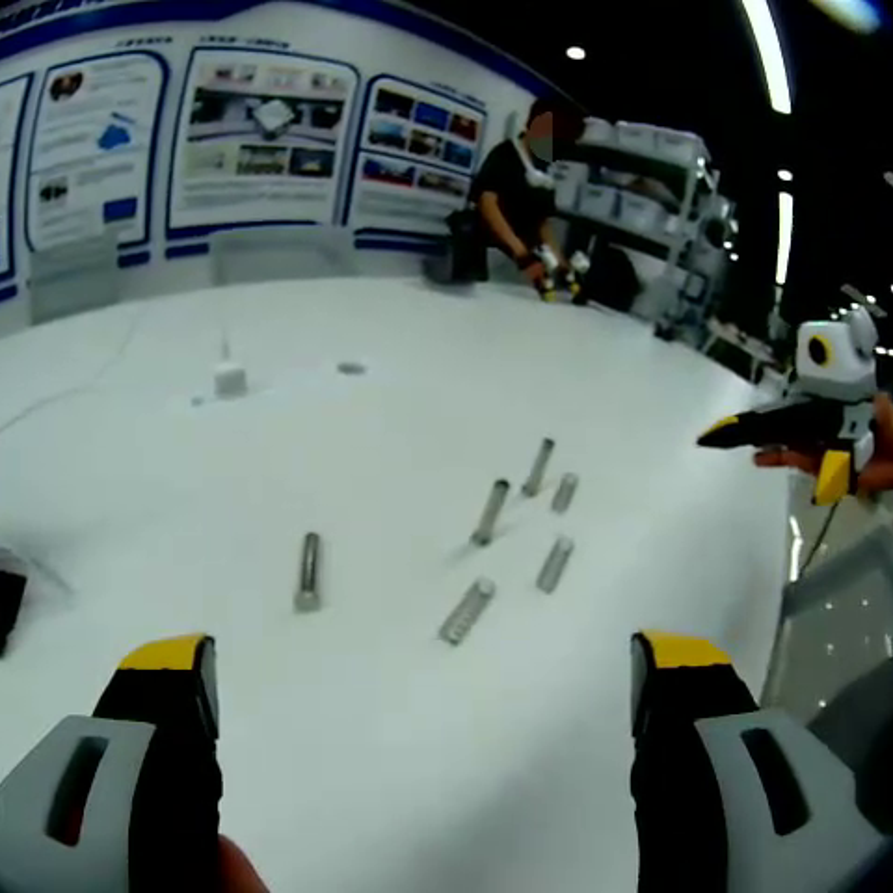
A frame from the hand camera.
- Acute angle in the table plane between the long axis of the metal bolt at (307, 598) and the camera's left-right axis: 86°
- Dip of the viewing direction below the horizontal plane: 33°
